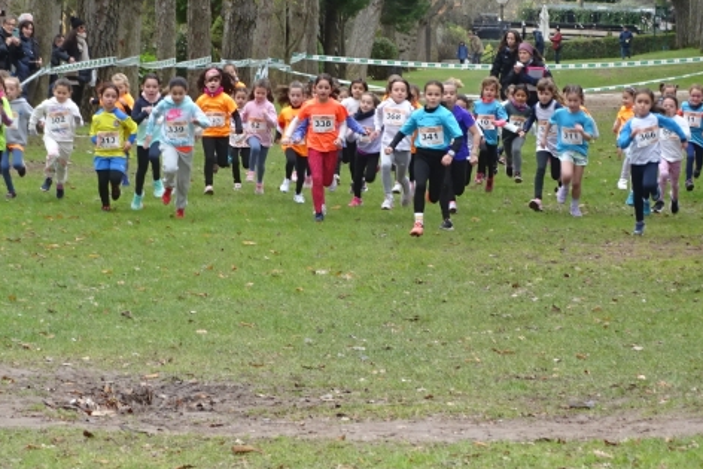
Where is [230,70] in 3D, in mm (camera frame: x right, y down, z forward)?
(-1806, -2439, 24189)

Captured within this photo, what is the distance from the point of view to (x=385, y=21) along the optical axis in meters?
65.3

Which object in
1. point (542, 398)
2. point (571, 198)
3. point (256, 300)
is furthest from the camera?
point (571, 198)

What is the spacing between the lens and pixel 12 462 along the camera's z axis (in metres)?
8.86

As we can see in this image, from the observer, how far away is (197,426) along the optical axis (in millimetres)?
10073

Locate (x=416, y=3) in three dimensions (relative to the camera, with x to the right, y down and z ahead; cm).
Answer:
(256, -911, 6387)

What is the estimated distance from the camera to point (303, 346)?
511 inches

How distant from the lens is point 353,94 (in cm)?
2318

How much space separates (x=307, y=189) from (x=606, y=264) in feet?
24.6

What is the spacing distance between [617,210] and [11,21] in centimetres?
1199

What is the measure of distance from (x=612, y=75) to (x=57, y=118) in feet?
127

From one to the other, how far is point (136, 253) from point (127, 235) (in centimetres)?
119

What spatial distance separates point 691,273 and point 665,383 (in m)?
5.27

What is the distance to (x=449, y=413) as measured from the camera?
10.5 m

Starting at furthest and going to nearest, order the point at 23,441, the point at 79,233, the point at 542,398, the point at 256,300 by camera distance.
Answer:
the point at 79,233
the point at 256,300
the point at 542,398
the point at 23,441

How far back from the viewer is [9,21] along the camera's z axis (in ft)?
93.6

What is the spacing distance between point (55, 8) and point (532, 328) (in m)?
21.2

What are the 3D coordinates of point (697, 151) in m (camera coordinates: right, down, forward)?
(5.10, -1.23, 23.72)

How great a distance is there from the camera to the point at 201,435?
32.0ft

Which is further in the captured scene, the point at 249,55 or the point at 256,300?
the point at 249,55

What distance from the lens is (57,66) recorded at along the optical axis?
3071 cm

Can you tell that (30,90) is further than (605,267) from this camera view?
Yes

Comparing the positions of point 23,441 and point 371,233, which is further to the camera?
point 371,233
